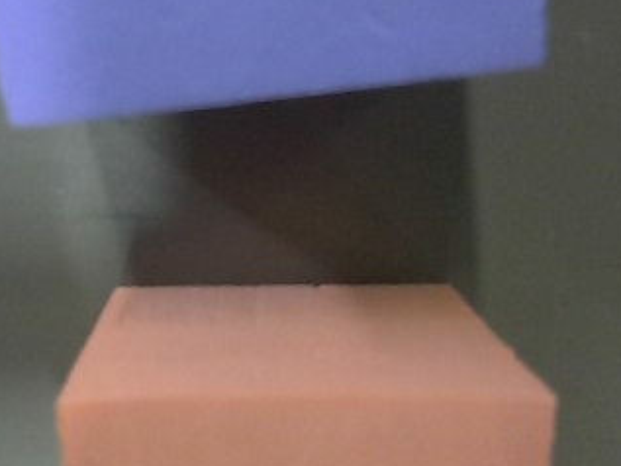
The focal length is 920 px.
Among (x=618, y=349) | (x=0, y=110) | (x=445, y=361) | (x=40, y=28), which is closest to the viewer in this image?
(x=40, y=28)

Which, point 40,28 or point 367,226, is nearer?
point 40,28

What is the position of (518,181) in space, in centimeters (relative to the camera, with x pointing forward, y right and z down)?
(17.0, 3.7, -0.9)

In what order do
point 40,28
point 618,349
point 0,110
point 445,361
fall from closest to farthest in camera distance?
point 40,28
point 445,361
point 0,110
point 618,349

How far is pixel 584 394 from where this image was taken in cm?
18.1

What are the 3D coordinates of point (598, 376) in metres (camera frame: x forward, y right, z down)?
(0.180, 0.055, 0.028)

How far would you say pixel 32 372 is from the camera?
169mm

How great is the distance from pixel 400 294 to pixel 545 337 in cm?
3.2

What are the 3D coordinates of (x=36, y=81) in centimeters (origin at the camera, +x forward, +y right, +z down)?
(9.8, -3.0, -1.7)

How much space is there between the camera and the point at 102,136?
16.1 centimetres

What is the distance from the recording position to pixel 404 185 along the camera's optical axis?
0.552ft

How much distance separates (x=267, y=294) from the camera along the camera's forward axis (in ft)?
0.538

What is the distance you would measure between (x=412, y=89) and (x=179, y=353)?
0.066 meters

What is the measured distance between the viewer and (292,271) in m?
0.170

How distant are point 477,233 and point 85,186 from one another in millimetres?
72

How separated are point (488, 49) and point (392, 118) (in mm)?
64

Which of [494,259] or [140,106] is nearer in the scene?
[140,106]

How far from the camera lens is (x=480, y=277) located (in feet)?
0.569

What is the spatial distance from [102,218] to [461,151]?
0.066 meters

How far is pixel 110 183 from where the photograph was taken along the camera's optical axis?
16.3cm

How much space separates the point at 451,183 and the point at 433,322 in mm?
31

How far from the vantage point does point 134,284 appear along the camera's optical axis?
0.167 metres
